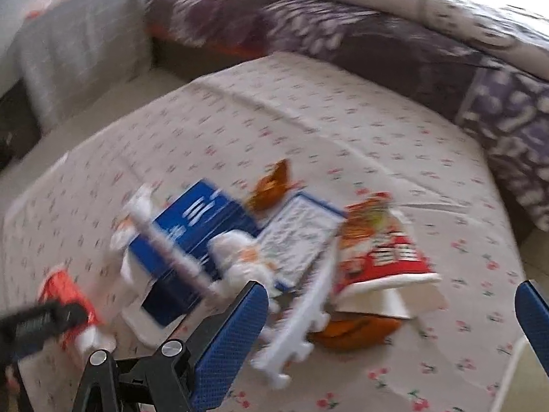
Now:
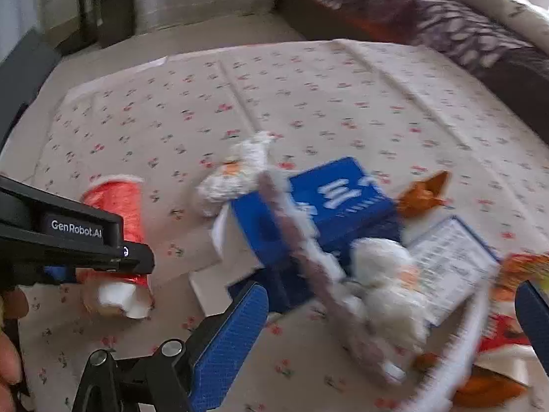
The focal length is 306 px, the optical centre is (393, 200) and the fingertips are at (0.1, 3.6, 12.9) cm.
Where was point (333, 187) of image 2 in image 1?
[194, 207]
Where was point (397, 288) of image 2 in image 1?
[238, 264]
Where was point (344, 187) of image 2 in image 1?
[202, 204]
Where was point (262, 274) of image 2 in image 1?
[158, 288]
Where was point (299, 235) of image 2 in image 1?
[166, 251]
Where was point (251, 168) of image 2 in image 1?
[139, 217]
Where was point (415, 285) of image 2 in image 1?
[257, 259]
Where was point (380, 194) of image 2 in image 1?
[228, 199]
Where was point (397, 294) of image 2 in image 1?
[238, 268]
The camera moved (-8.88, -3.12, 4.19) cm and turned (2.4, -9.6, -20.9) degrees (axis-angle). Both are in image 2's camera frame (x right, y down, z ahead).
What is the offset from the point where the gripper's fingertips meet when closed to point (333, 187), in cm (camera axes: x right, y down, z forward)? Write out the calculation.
In image 1: (194, 207)
Lens distortion: too large to triangulate
Estimated depth ~ 21.8 cm
Right of the camera = (x - centre x) * depth / focal length = (333 - 393) * 21.8 / 306 = -4.3 cm
Down from the camera = (y - centre y) * depth / focal length = (187 - 200) * 21.8 / 306 = -0.9 cm
Offset = (right, down, depth) - fingertips = (-4.3, -0.9, 21.8) - (0.1, 3.6, 12.9) = (-4.4, -4.5, 8.9) cm
Is that point where the fingertips would close? no
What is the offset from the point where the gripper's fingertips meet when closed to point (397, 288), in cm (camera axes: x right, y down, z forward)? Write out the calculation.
In image 1: (238, 264)
Lens distortion: too large to triangulate
Estimated depth ~ 16.5 cm
Right of the camera ~ 0.2 cm
Down from the camera ~ 4.9 cm
Offset = (right, down, depth) - fingertips = (0.2, 4.9, 16.5) - (0.1, 3.6, 12.9) = (0.1, 1.3, 3.6) cm
Is that point where the fingertips would close? no
